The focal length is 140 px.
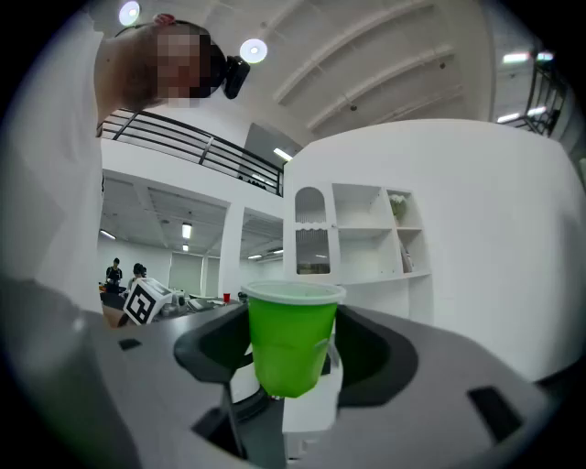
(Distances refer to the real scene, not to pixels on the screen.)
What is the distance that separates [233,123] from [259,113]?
0.816 m

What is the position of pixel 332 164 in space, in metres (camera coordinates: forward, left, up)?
(1.665, -0.509, 0.928)

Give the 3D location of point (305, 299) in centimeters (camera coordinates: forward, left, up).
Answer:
(7.9, -0.7, -4.0)

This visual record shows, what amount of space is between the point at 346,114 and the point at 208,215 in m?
4.346

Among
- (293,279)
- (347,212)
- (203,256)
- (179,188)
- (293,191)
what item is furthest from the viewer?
(203,256)

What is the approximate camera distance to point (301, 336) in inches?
3.18

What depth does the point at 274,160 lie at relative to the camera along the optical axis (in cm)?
324.2

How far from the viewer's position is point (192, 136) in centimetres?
180.6

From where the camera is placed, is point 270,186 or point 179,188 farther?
point 270,186

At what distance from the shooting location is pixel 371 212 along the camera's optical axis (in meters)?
1.054

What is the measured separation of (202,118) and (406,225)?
372.8 cm

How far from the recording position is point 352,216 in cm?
107.7

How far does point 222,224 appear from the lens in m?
2.788

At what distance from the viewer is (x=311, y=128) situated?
11.673ft

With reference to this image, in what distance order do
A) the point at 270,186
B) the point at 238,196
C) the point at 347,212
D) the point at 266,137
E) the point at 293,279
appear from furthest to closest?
the point at 266,137 → the point at 270,186 → the point at 238,196 → the point at 347,212 → the point at 293,279

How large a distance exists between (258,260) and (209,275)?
219.4cm

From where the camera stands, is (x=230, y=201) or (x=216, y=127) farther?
(x=216, y=127)

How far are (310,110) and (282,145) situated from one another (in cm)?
142.5

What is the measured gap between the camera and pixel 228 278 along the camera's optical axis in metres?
1.685

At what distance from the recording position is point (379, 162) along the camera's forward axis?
1.222 meters

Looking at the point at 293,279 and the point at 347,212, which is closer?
the point at 293,279

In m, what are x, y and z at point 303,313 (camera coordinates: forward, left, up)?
(0.081, -0.006, -0.050)

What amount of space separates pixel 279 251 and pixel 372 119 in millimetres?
4463
